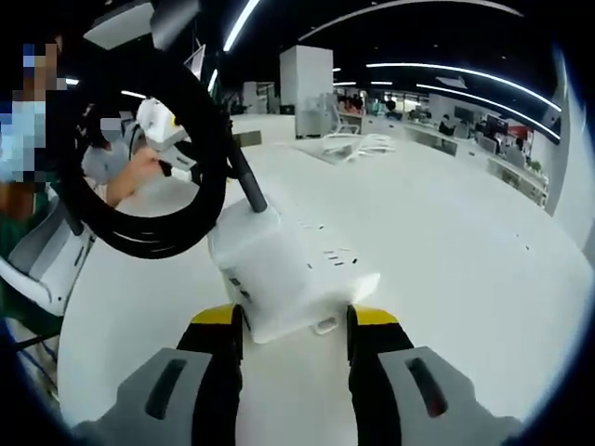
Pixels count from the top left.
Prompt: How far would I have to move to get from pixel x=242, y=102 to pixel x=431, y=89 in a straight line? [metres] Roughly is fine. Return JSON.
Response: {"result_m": 4.6}

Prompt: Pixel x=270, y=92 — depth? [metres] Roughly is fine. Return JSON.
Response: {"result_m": 4.0}

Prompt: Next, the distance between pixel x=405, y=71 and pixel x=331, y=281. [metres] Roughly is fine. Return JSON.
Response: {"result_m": 5.5}

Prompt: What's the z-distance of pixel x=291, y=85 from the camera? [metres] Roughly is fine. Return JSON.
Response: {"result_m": 3.7}

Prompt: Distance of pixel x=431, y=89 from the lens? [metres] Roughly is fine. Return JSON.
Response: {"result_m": 2.9}

